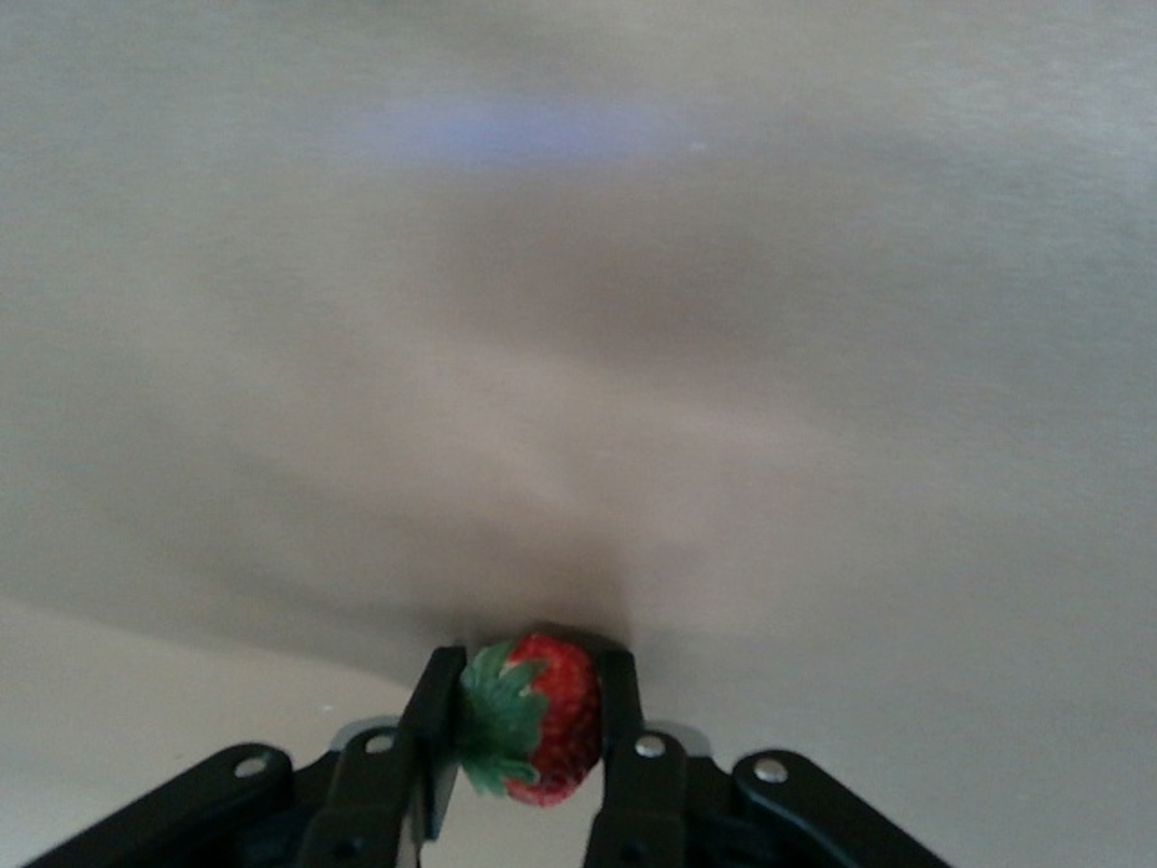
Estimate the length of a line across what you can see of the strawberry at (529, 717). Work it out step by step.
Actual span ≈ 3.1 cm
Endpoints: (522, 800), (537, 633)
Apparent span = √((537 − 522)² + (800 − 633)²) = 168 px
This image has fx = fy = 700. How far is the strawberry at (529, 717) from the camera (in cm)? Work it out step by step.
Distance = focal length × actual span ÷ apparent span = 700 × 3.1 ÷ 168 = 12.9 cm
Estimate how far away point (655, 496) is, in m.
0.136
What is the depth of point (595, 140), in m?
0.109
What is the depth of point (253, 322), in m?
0.126
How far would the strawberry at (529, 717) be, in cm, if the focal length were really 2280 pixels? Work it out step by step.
Distance = focal length × actual span ÷ apparent span = 2280 × 3.1 ÷ 168 = 42.1 cm
